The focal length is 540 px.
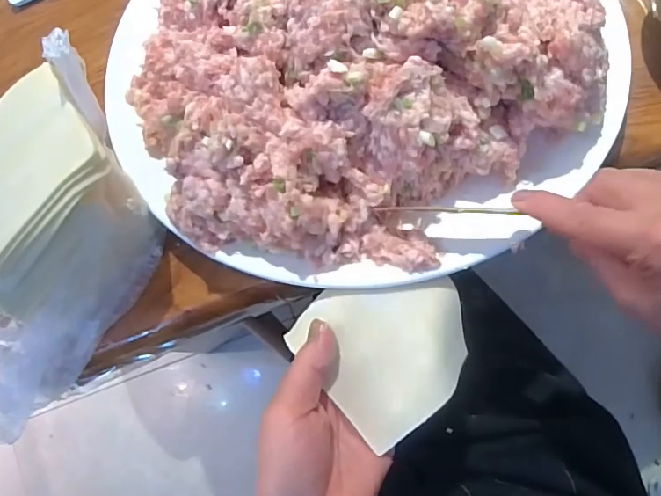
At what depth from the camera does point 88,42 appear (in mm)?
406

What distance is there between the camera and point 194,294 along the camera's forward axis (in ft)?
1.081

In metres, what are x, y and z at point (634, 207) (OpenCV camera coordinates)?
(0.132, -0.020, 0.211)

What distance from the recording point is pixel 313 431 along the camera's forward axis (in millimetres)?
246

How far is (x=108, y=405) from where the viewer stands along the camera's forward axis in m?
1.089

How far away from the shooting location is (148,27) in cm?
36.2

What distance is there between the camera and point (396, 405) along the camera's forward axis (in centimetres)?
27.1

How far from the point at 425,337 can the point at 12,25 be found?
48.5 centimetres

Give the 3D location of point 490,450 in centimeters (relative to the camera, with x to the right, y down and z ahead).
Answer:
(12.0, 15.4, 37.9)

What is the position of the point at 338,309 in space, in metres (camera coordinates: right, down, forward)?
(0.004, 0.033, 0.288)

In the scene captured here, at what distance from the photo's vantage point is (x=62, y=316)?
29.9 cm

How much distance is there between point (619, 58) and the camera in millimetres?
304

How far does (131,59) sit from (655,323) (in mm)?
367

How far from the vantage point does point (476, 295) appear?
43.5cm
